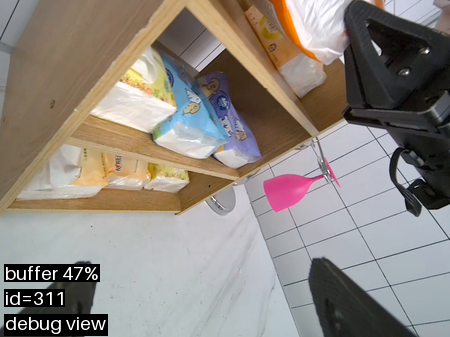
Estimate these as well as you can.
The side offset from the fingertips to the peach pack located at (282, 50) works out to 11.6 cm right.
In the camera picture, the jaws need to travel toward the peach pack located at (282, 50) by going up.
